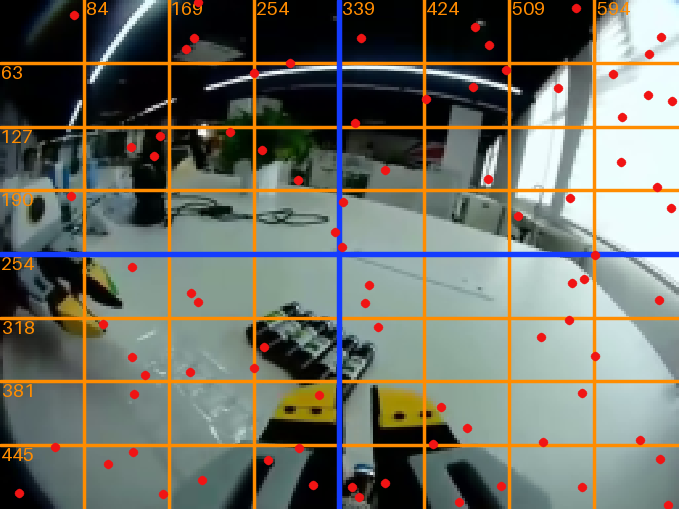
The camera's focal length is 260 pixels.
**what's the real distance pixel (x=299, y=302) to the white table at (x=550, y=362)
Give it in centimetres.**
32.8 cm

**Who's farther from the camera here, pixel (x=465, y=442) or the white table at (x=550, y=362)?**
the white table at (x=550, y=362)

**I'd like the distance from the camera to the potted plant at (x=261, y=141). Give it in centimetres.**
75.0 cm

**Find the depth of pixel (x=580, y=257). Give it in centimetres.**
107.0 cm

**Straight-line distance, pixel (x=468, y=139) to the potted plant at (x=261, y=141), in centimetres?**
498.7 cm

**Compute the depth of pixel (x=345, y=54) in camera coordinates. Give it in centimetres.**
330.9 cm

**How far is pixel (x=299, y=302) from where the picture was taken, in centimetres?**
30.7 cm

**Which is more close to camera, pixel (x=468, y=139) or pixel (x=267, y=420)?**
pixel (x=267, y=420)

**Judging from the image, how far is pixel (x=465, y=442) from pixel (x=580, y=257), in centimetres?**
166.9 cm

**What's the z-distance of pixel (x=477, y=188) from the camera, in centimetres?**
499.7 cm

